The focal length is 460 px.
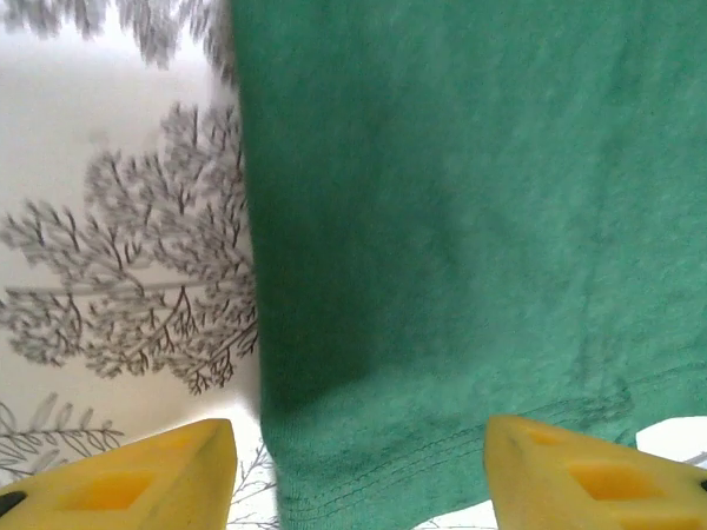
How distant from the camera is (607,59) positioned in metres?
0.11

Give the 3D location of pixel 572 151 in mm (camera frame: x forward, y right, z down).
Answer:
(116, 55, -29)

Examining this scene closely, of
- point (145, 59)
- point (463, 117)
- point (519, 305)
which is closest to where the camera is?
point (145, 59)

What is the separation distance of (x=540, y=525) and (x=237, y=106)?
0.09 metres

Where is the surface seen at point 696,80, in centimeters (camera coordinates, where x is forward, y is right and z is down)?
(12.5, 9.4, -5.0)

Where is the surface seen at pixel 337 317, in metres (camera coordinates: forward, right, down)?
(0.104, -0.004, 0.012)

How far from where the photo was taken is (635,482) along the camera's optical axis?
0.07m

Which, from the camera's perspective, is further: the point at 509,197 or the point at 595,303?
the point at 595,303

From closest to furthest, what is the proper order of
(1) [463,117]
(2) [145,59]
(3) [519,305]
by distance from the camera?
(2) [145,59] → (1) [463,117] → (3) [519,305]

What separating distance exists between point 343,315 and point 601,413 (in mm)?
105

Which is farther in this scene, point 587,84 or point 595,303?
point 595,303

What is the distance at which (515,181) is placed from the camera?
112 mm

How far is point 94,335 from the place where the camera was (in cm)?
8.9

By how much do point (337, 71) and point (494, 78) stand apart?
0.04 metres

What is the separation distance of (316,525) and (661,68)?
5.88 inches

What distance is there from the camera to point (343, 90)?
8.8 centimetres

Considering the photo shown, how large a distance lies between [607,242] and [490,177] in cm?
4.7

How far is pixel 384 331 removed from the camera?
0.11 metres

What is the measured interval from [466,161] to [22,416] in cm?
10.6

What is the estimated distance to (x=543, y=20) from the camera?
0.10 m

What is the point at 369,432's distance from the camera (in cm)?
11.7

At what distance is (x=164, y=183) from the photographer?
0.09 meters

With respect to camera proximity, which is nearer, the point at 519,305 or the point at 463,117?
the point at 463,117
